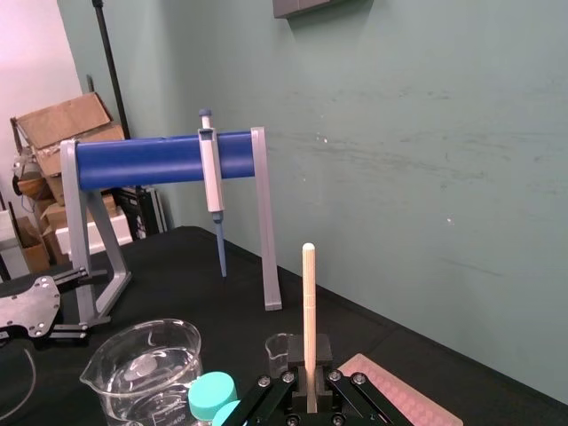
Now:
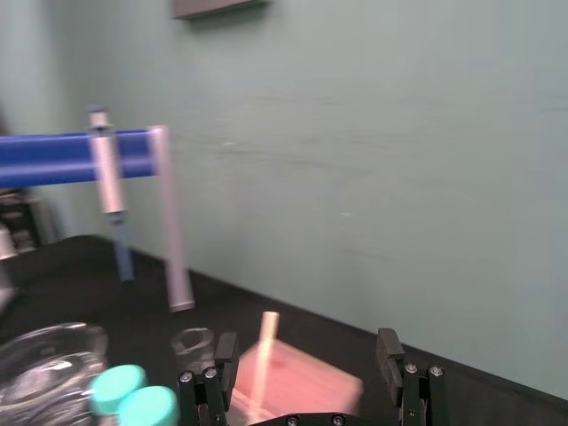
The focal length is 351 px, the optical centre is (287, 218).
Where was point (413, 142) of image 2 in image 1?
[539, 143]
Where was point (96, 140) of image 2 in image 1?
[200, 143]
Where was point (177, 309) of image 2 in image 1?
[269, 308]
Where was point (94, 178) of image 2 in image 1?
[197, 179]
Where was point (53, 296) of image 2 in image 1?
[160, 283]
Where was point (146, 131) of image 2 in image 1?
[245, 133]
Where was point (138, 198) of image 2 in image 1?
[235, 193]
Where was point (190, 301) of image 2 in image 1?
[279, 302]
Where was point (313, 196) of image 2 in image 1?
[412, 200]
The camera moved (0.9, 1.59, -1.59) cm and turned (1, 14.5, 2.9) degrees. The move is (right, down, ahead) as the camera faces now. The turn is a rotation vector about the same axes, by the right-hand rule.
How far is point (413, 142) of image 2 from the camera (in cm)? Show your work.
Same point in image 1: (539, 143)
Lens distortion: small
With the camera's turn undone = (539, 143) rotated by (-1, -14.5, -2.9) degrees = (419, 150)
Disparity in y = 150 - 142 = 8 px, too small to triangulate
Estimated depth: about 64.3 cm
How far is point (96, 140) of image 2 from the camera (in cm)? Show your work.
Same point in image 1: (200, 143)
Lens distortion: small
With the camera's turn undone = (200, 143) rotated by (-1, -14.5, -2.9) degrees = (94, 149)
Disparity in y = 149 - 140 = 9 px, too small to triangulate
Estimated depth: about 46.6 cm
